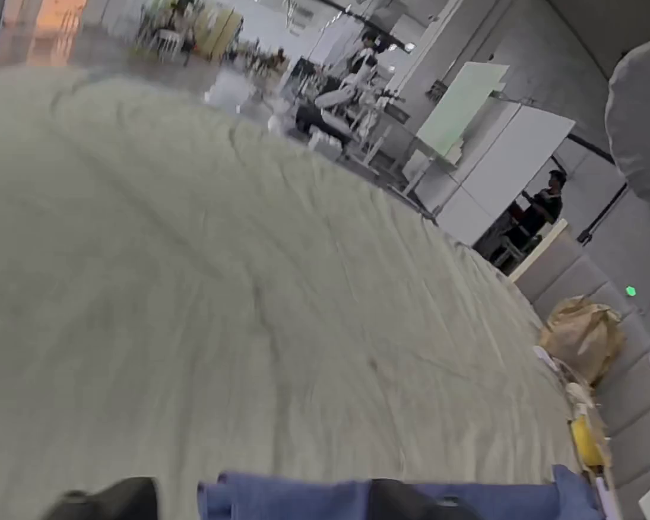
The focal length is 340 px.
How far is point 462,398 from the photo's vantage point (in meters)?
0.41

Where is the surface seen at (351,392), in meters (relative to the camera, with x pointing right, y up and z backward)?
(0.027, -0.120, -0.295)

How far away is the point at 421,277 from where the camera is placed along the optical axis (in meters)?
0.66

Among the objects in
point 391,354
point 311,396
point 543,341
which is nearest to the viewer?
point 311,396

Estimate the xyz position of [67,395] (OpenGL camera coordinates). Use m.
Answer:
(-0.152, -0.074, -0.148)

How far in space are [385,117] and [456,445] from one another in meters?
4.23

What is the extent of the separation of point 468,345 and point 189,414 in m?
0.51

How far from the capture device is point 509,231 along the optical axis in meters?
3.99

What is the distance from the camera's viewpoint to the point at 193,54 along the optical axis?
5655 mm

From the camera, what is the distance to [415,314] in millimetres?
513

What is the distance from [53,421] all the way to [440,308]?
597 mm

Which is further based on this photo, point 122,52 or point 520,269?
point 122,52

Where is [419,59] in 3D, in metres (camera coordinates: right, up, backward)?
(1.692, 3.432, -5.102)

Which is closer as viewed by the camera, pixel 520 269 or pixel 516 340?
pixel 516 340

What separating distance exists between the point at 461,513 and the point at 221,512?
0.14 metres

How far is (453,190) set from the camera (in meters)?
3.73

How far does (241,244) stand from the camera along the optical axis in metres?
0.39

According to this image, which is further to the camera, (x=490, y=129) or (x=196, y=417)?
(x=490, y=129)

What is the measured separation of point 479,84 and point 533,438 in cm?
433.3

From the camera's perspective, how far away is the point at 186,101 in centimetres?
82.7

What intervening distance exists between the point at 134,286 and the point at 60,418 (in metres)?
0.13

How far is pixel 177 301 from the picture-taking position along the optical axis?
26.2cm

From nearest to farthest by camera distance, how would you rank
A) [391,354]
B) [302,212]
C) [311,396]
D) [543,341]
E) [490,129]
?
[311,396] → [391,354] → [302,212] → [543,341] → [490,129]
